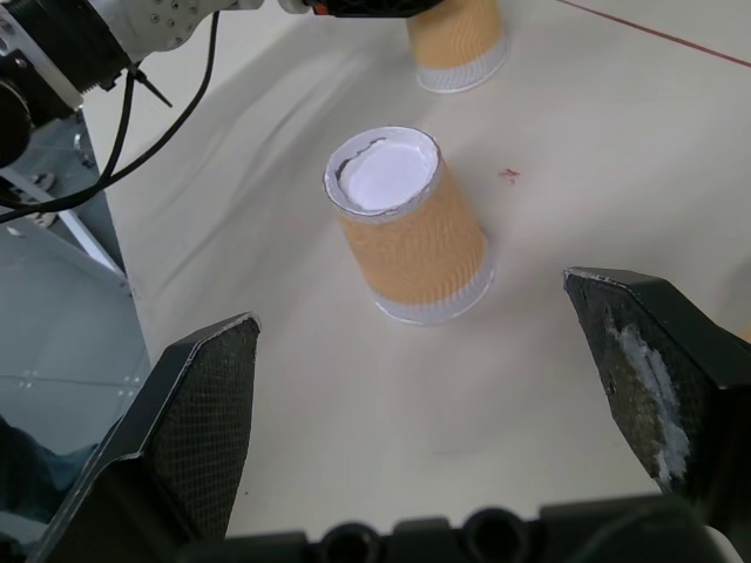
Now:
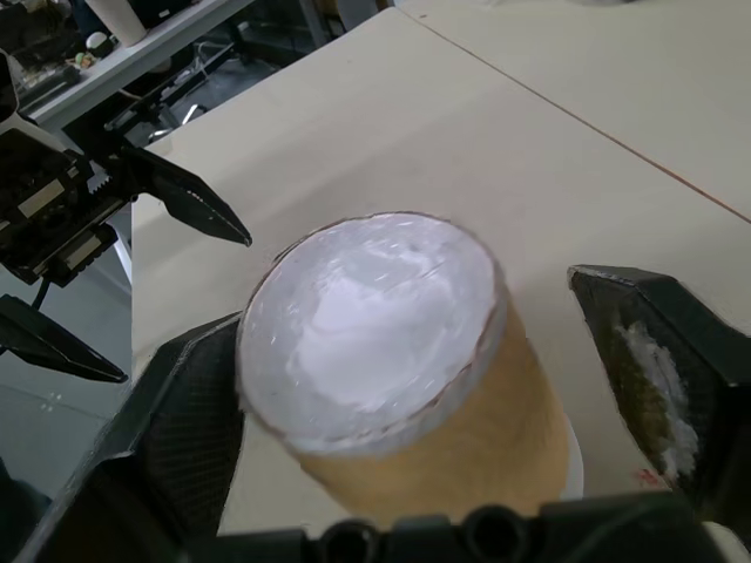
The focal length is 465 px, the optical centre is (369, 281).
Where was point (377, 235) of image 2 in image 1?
moved
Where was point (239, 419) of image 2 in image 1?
on the gripper
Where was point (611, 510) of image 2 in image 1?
on the gripper
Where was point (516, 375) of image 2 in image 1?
on the gripper
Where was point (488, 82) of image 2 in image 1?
out of view
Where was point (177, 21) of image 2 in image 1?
out of view
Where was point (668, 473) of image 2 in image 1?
on the gripper
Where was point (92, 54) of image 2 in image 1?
out of view
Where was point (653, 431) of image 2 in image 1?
on the gripper
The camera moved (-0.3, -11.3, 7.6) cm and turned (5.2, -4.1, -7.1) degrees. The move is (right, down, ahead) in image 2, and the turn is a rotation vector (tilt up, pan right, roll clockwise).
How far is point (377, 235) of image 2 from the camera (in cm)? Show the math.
In image 1: it moved, so can't triangulate
Depth by eye: about 9.9 cm
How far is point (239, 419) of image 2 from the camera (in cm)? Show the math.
In image 1: it moves with the camera, so can't triangulate
Depth by eye: about 8.5 cm
